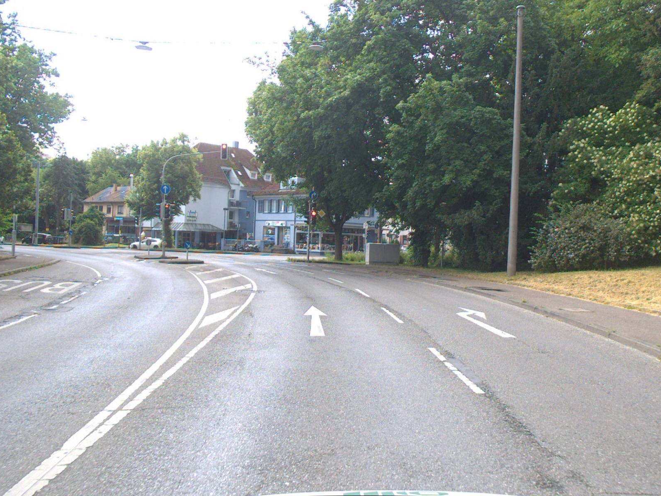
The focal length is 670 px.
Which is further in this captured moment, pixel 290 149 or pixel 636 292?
pixel 290 149

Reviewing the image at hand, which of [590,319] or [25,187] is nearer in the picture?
[590,319]

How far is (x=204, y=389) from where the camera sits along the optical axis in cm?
687

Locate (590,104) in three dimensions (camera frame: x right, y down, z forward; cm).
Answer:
(1206, -634, 3041)

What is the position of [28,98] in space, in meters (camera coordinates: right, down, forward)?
(-22.30, -10.52, 50.30)

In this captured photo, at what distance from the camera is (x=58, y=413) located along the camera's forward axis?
19.7 ft

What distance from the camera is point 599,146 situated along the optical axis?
3096cm

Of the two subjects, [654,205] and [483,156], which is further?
[483,156]

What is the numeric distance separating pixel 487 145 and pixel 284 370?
21.0 m

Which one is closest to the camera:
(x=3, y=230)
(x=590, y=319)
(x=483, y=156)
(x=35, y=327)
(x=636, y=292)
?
(x=35, y=327)

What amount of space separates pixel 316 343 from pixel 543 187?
23532 mm

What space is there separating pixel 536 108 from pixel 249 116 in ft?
62.3

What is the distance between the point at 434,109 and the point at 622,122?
25.6ft

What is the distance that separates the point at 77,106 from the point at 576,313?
4648 cm

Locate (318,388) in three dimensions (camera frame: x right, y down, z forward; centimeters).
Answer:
(-12, 141, 705)

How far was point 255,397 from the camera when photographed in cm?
658

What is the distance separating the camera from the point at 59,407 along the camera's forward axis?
6.16m

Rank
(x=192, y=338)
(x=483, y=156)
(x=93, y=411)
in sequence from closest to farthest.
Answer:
(x=93, y=411) < (x=192, y=338) < (x=483, y=156)

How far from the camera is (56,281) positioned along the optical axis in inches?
867

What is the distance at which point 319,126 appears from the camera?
105 feet

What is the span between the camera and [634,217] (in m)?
24.4

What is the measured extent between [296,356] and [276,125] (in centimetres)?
2796

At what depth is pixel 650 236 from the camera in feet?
79.3
